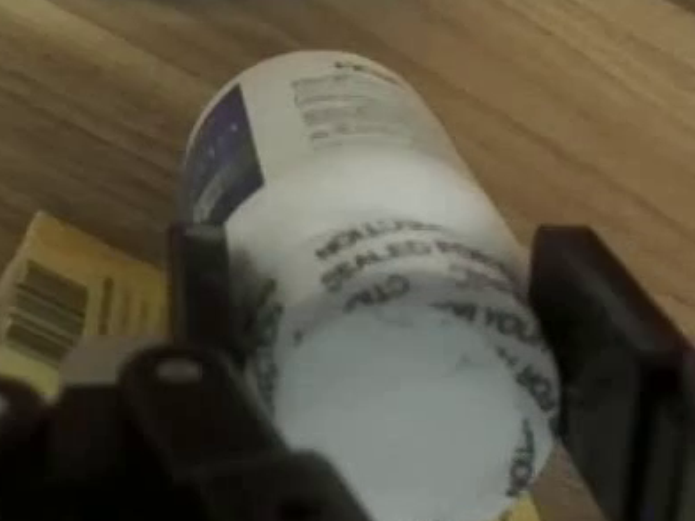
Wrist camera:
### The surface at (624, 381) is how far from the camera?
14.4 cm

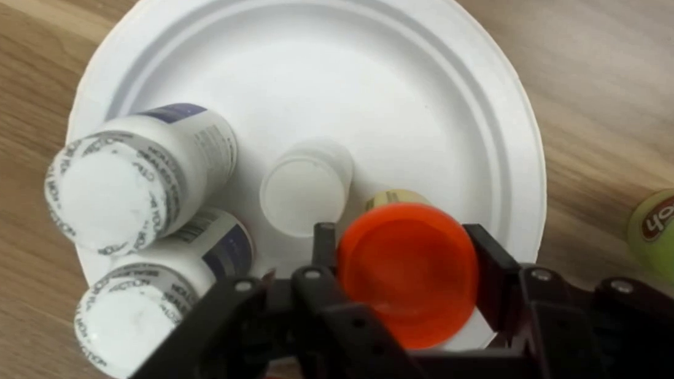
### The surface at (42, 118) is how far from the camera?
22.1 cm

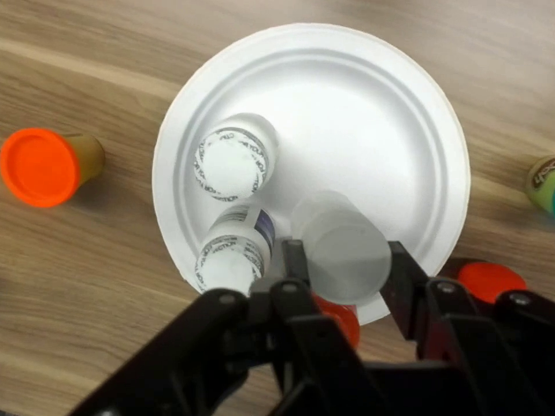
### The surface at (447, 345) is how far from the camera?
9.8 cm

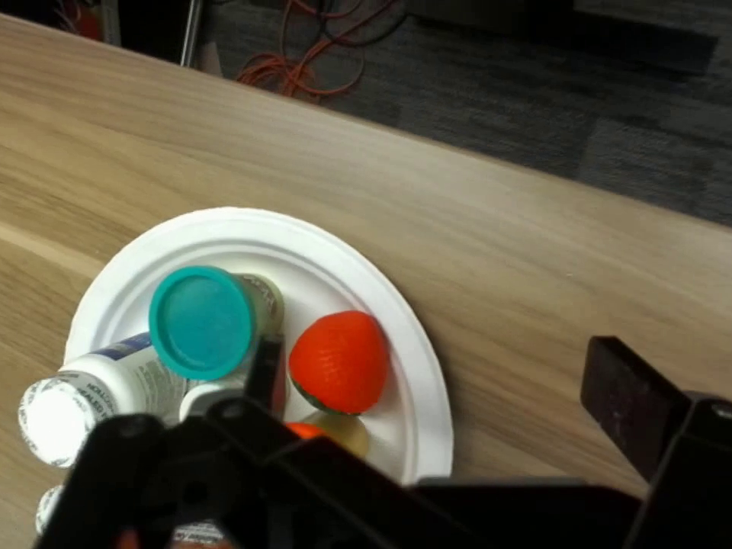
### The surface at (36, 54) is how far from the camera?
31.8 cm

